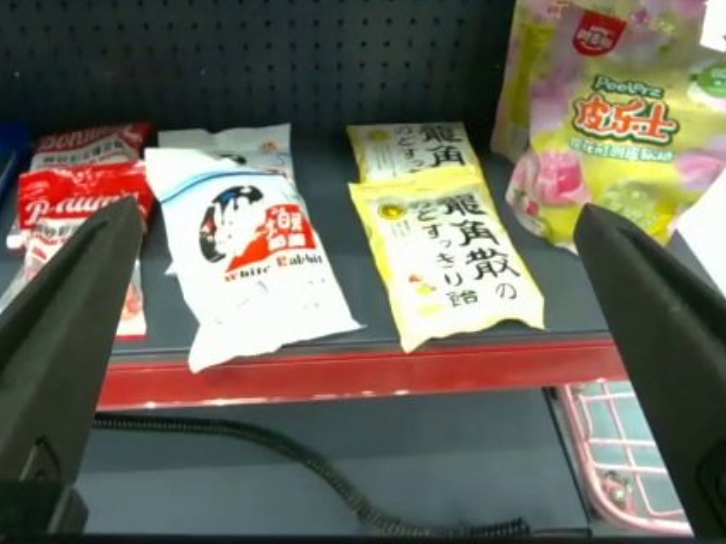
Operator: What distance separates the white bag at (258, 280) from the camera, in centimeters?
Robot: approx. 38.1 cm
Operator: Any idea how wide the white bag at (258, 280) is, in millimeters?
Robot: approx. 99 mm
